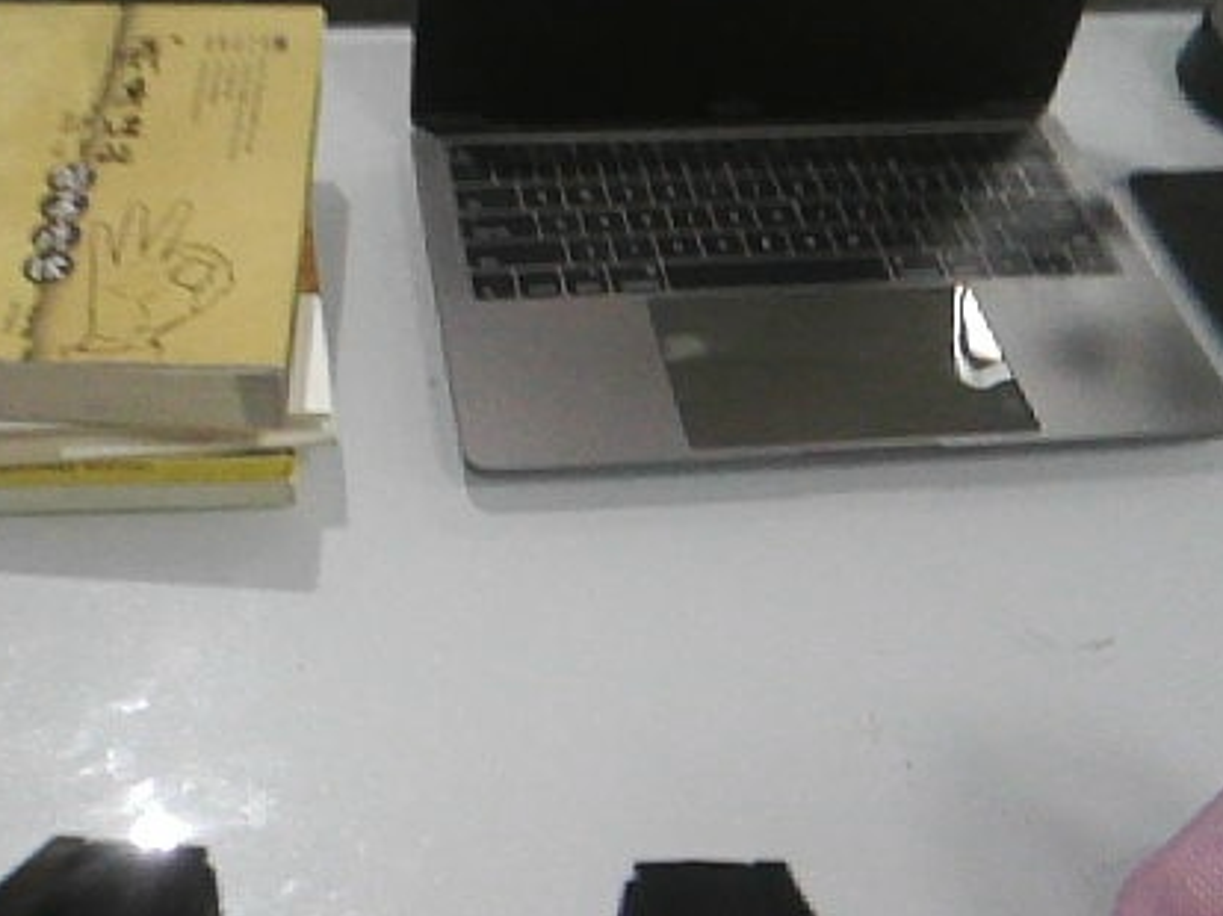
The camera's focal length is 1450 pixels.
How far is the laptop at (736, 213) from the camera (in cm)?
63.4
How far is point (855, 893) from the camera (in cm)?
44.0
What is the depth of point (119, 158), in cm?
52.7
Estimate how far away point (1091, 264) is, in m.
0.61
